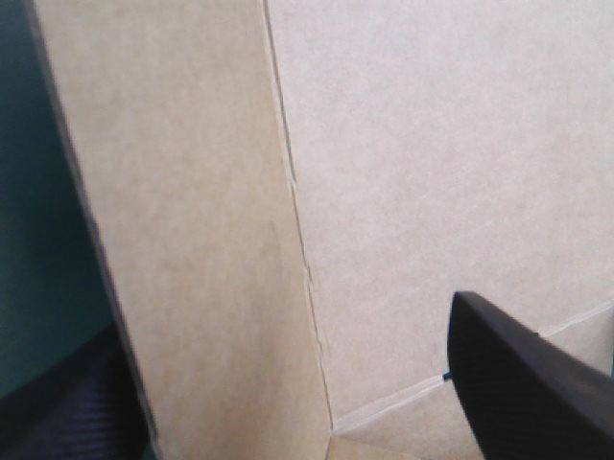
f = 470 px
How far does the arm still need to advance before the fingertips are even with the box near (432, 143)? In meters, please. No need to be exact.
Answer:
0.09m
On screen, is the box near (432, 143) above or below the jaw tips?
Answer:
Above
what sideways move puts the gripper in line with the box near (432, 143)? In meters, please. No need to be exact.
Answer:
Right by 0.05m
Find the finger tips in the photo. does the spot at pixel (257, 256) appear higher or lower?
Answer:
Higher
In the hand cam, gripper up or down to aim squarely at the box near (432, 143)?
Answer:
Up
